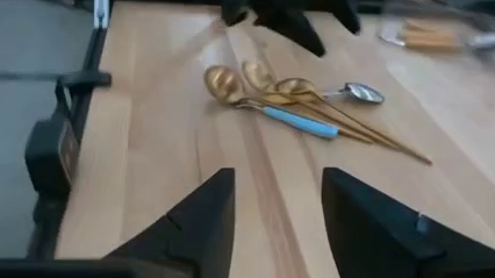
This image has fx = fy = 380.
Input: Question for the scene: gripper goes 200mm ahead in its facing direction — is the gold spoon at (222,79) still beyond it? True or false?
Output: True.
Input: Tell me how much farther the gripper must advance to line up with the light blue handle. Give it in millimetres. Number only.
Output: 287
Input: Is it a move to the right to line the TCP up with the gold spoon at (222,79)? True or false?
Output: False.
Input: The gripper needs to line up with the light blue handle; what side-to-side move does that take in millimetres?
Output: right 76
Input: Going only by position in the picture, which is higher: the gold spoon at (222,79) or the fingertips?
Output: The gold spoon at (222,79).
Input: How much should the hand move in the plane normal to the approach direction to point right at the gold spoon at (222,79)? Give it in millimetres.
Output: left 36; down 56
